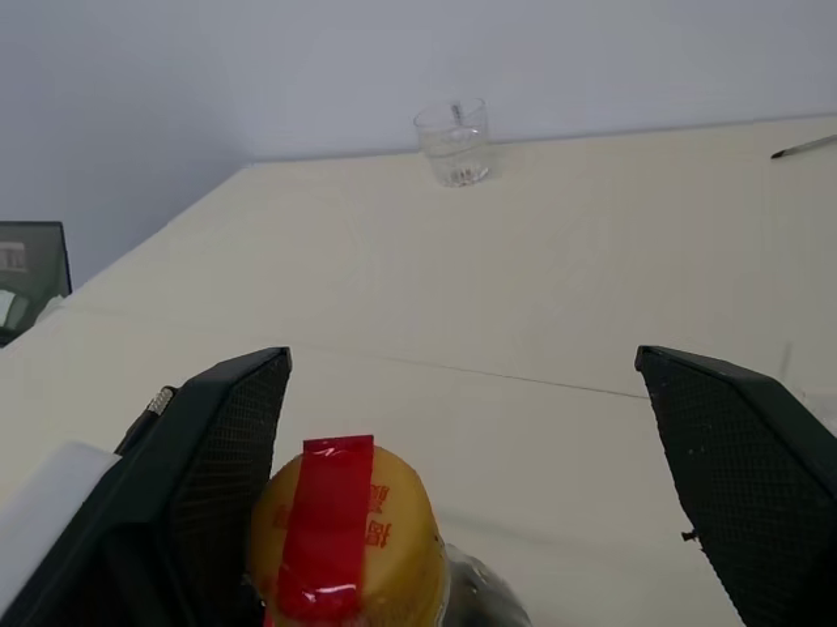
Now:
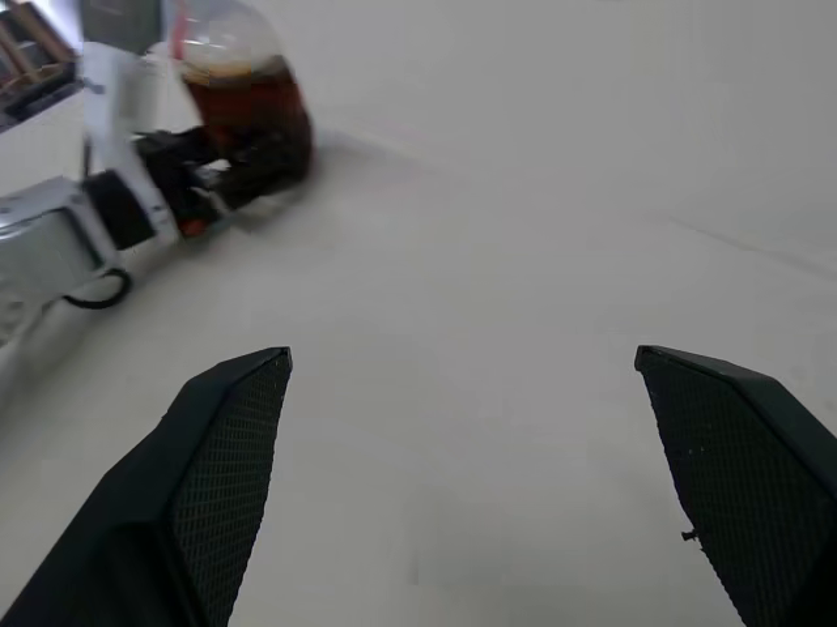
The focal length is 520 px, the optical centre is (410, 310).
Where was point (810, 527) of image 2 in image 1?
on the gripper
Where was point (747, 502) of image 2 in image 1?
on the gripper
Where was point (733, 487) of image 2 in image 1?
on the gripper
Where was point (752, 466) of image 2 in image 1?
on the gripper
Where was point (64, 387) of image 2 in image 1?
out of view
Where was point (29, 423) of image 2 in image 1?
out of view
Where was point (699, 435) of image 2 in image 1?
on the gripper
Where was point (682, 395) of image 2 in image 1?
on the gripper
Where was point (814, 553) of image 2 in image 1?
on the gripper
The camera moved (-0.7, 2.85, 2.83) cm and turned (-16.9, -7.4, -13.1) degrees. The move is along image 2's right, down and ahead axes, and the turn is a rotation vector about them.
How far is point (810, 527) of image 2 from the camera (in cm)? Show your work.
Same point in image 1: it moves with the camera, so can't triangulate
Depth ≈ 6.0 cm
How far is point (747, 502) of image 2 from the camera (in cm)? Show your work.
Same point in image 1: it moves with the camera, so can't triangulate
Depth ≈ 7.0 cm
